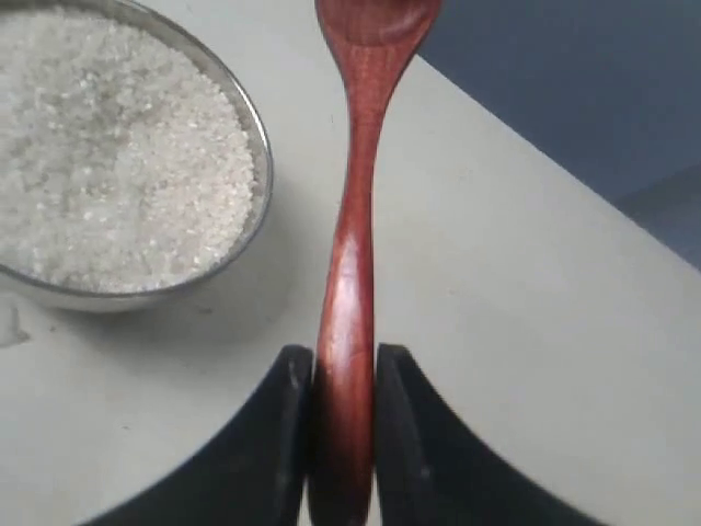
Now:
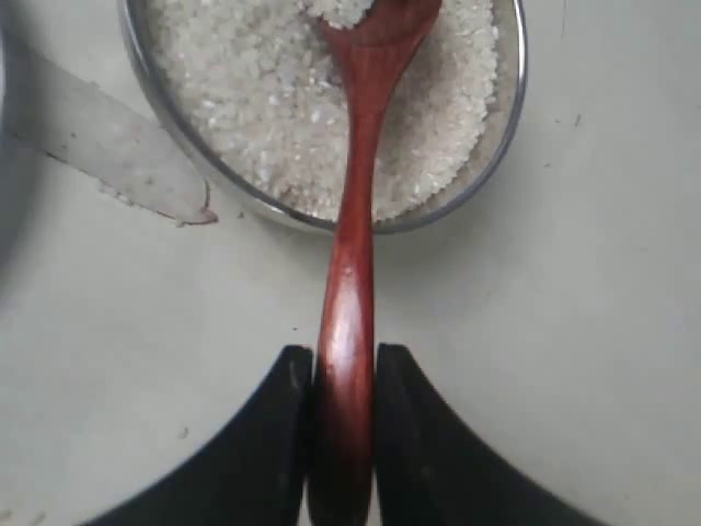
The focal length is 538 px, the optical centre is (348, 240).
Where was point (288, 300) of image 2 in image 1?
[112, 398]
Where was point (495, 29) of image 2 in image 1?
[245, 132]
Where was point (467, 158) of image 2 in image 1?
[241, 230]
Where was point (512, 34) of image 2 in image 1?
[256, 133]
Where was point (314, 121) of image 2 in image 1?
[87, 219]
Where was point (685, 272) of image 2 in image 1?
[499, 305]
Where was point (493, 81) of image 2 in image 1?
[252, 170]
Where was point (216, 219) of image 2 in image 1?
[27, 337]
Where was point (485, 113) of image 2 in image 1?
[251, 194]
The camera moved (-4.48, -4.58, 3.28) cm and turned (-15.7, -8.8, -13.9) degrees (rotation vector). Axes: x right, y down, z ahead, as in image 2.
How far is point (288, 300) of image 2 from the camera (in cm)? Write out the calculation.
In image 1: (112, 398)
Lens distortion: small
Corrected for the turn = (112, 398) rotated by (15.7, 8.8, 13.9) degrees = (199, 197)
Shift in y = 197 - 300 = -103 px
Pixels from centre = 197 - 240 = -43 px
Depth = (focal length · move down - pixels from centre · move ahead) / shift = (538 · (-4.58) - (-43) · 3.28) / (-103) = (-2464.04 - (-141.04)) / (-103) = -2323 / (-103) = 22.6 cm
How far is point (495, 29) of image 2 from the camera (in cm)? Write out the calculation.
In image 1: (245, 132)
Lens distortion: small
Corrected for the turn = (245, 132) rotated by (15.7, 8.8, 13.9) degrees = (373, -45)
Shift in x = 373 - 495 = -122 px
Pixels from centre = 373 - 348 = 25 px
Depth = (focal length · move right - pixels from centre · move ahead) / shift = (538 · (-4.48) - 25 · 3.28) / (-122) = (-2410.24 - 82) / (-122) = -2492.24 / (-122) = 20.4 cm
